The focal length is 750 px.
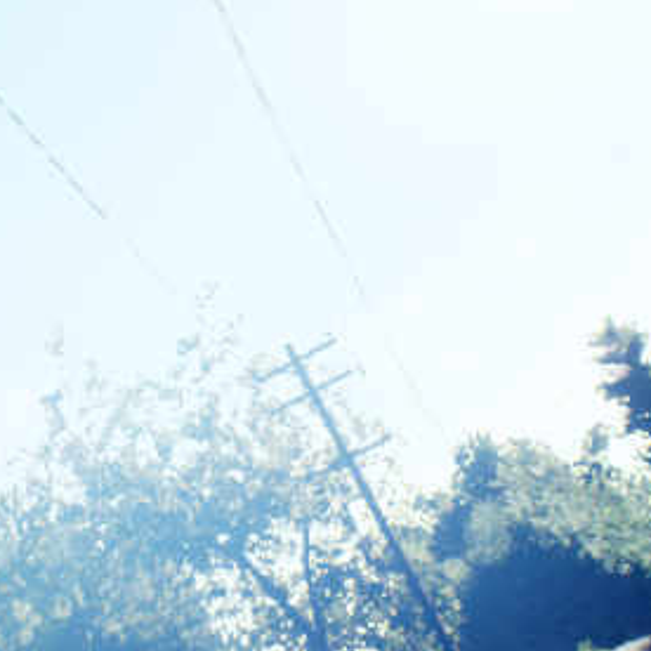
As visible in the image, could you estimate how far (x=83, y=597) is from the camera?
61224mm

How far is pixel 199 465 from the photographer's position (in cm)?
4041

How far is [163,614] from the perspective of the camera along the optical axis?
6831 centimetres

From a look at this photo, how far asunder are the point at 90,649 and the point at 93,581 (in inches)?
199

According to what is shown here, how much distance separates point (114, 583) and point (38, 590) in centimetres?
719

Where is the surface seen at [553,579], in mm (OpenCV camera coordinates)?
(16525, 19904, 65941)

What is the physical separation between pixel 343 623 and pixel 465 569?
935 inches

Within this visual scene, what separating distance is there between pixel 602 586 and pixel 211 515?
148 feet

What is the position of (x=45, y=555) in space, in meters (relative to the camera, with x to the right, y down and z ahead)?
(-25.22, 20.54, 63.83)

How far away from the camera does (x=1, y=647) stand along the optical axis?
173 ft

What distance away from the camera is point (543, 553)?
67.7 metres

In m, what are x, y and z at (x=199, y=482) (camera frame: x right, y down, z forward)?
(-7.53, 8.82, 42.09)

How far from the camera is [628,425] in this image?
190 ft

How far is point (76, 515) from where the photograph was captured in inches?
1704

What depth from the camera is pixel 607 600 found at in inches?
2716

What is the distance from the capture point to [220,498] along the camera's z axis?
130ft
